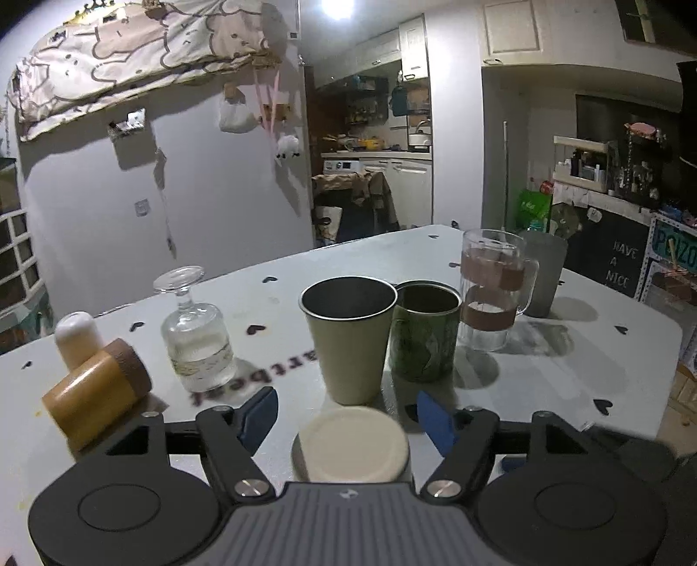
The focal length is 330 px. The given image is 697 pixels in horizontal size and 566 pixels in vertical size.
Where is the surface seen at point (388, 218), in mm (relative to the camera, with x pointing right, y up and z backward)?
(202, 490, -1537)

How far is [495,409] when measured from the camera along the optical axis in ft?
0.910

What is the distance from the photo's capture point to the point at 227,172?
1.031 meters

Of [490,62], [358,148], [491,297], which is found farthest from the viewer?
[358,148]

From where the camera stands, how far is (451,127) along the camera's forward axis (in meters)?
1.656

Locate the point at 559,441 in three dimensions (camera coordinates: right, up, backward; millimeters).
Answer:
(64, -37, -77)

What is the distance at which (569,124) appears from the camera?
1358 mm

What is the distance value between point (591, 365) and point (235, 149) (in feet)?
3.898

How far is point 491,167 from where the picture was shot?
1604mm

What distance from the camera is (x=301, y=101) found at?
104.4 cm

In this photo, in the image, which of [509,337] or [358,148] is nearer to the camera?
[509,337]

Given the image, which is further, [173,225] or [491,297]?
[173,225]

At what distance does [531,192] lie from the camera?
5.713 ft

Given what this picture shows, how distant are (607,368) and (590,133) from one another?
1.784 m

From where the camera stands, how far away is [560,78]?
1.077 m

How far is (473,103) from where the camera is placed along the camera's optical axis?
1.443 metres

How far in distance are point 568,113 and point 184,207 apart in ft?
6.937

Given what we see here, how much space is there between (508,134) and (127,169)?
197.0cm

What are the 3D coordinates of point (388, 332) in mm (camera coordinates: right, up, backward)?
(35, -12, -274)

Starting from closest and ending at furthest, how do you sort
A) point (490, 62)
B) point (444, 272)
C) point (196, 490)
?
point (196, 490)
point (444, 272)
point (490, 62)

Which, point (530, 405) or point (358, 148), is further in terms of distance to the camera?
point (358, 148)

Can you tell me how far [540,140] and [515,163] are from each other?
27.7cm

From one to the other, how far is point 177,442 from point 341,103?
3.772 metres
